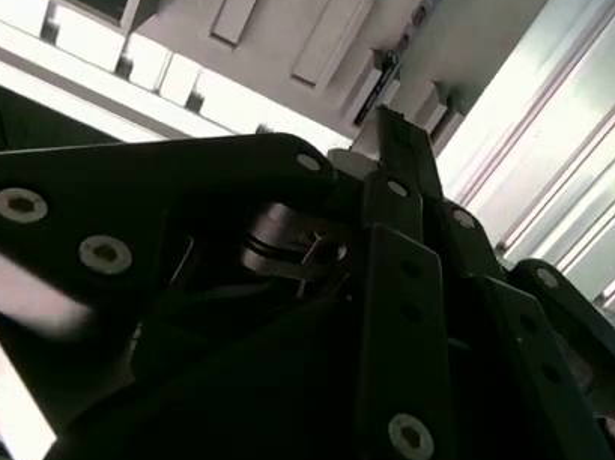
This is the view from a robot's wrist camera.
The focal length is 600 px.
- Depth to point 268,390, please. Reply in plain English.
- Looks like 7.3 centimetres.
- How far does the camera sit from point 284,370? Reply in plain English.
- Around 7.6 centimetres.
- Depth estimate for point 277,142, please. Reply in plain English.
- 11.5 centimetres, roughly.
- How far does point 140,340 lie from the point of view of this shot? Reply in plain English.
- About 8.0 centimetres from the camera.
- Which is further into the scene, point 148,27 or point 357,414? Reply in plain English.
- I think point 148,27.
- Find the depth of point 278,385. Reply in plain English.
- 7.4 centimetres, roughly.
